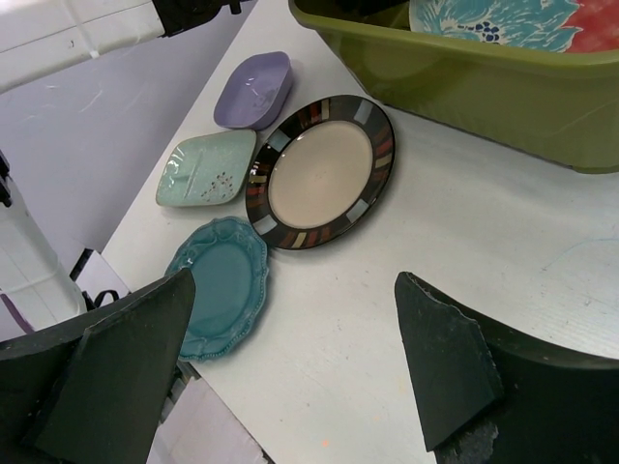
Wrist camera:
(1) am i left of the teal scalloped plate seen at (224, 253)
Solution: No.
(2) Quick one: lateral offset from the jaws to the olive-green plastic bin seen at (546, 103) (millimetres)?
Solution: Right 171 millimeters.
(3) How far forward, along the gripper's axis, is the olive-green plastic bin seen at (546, 103) from the tips of the jaws (millimetres)?
Solution: 158 millimeters.
(4) distance camera the teal scalloped plate seen at (224, 253)
Measure in millimetres.
Solution: 545 millimeters.
